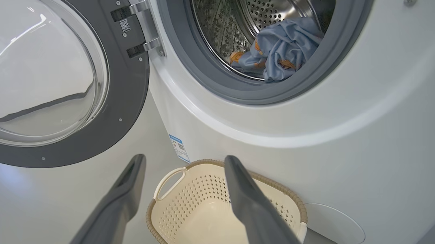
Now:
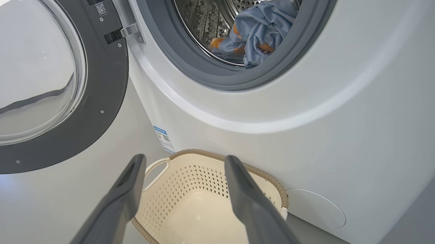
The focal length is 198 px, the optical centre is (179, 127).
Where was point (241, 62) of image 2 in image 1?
[261, 76]
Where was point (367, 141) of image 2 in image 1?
[391, 161]
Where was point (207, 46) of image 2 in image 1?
[225, 59]
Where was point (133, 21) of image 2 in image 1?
[156, 36]
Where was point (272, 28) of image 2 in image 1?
[293, 45]
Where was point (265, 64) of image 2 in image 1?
[289, 81]
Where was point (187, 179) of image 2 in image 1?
[201, 188]
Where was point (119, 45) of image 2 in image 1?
[140, 59]
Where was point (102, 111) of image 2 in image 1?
[120, 119]
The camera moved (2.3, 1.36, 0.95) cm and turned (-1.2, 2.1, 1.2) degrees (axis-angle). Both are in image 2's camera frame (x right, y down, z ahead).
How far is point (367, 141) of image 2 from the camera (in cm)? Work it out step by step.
Match in image 1: (391, 161)
Lens distortion: too large to triangulate
Estimated depth ~ 20.8 cm
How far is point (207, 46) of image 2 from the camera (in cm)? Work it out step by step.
Match in image 1: (225, 59)
Lens distortion: small
With the camera's turn undone = (225, 59) rotated by (1.2, -2.1, -1.2) degrees = (216, 54)
Parallax in x = 216 - 207 = 9 px, too small to triangulate
Estimated depth ~ 41.5 cm
